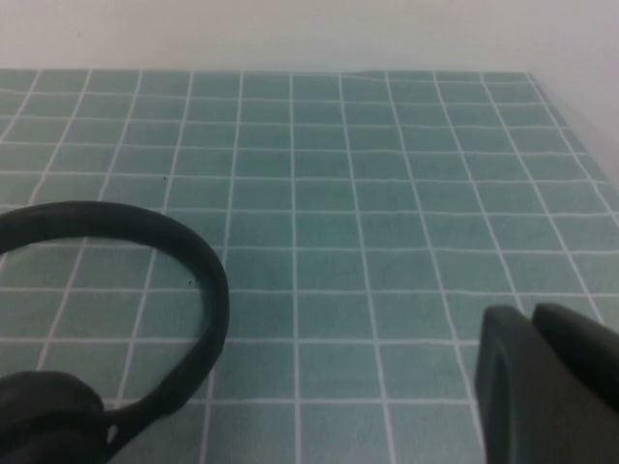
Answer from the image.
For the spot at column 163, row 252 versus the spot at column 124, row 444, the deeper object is the spot at column 163, row 252.
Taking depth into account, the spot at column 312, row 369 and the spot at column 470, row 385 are 9.1 centimeters apart.
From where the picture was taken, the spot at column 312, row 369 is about 34.1 centimeters away.
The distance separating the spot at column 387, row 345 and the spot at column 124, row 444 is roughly 15.8 centimeters.
